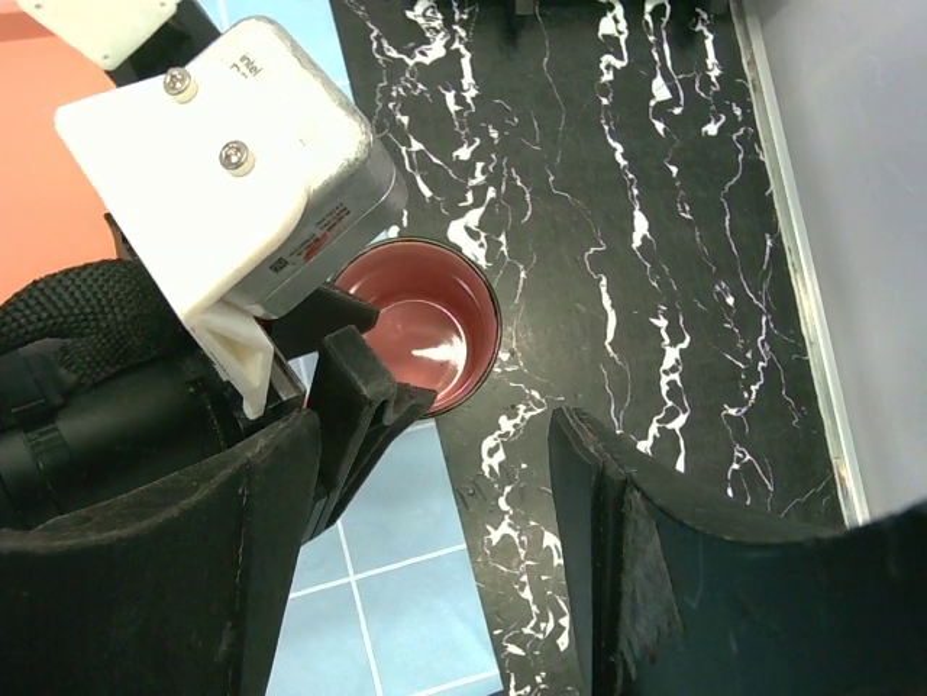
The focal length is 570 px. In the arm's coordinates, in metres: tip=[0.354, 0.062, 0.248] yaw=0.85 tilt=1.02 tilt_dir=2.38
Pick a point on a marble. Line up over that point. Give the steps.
Marble: pixel (577, 148)
Where the gripper would land: (422, 425)
Gap right in the image ≈ 0.111 m
Gap up in the image ≈ 0.198 m
Image right, in the arm's axes = (cos(yaw), sin(yaw)) = (cos(0.85), sin(0.85)) = (0.660, 0.751)
Image up, in the arm's axes = (-sin(yaw), cos(yaw)) = (-0.751, 0.660)
Move = gap right × image right + gap up × image up = 0.111 × (0.660, 0.751) + 0.198 × (-0.751, 0.660) = (-0.075, 0.214) m
Target = tip + move = (0.354, 0.062) + (-0.075, 0.214) = (0.279, 0.276) m
Distance to move = √((-0.075)² + 0.214²) = 0.227 m
Already lined up (within 0.02 m)? 0.227 ≥ 0.02, so no
